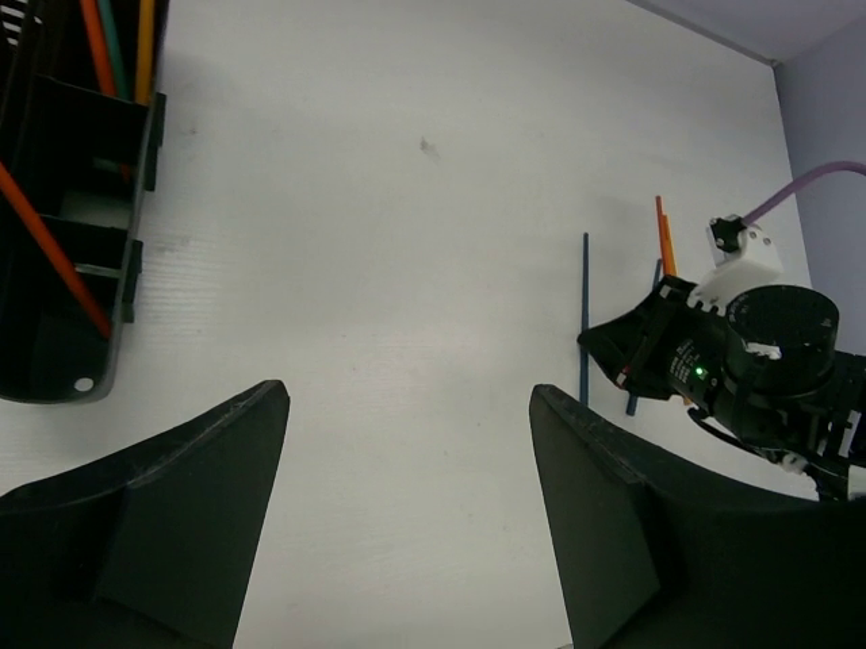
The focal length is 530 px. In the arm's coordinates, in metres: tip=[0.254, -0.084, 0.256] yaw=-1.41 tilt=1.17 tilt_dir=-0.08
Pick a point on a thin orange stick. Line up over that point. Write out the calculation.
Thin orange stick: pixel (34, 223)
Spot straight below the gripper: (245, 427)
Gap right in the picture ~ -0.116 m
Gap up in the picture ~ 0.083 m
Picture right, in the arm's axes = (cos(yaw), sin(yaw)) = (cos(-1.41), sin(-1.41)) = (0.160, -0.987)
Picture up, in the arm's axes = (-sin(yaw), cos(yaw)) = (0.987, 0.160)
Move = gap right * picture right + gap up * picture up = -0.116 * (0.160, -0.987) + 0.083 * (0.987, 0.160) = (0.063, 0.128) m
Target = tip + move = (0.254, -0.084) + (0.063, 0.128) = (0.317, 0.044) m
Distance to move = sqrt(0.063**2 + 0.128**2) = 0.143 m
Lined up before moving (within 0.02 m)? 0.143 >= 0.02, so no
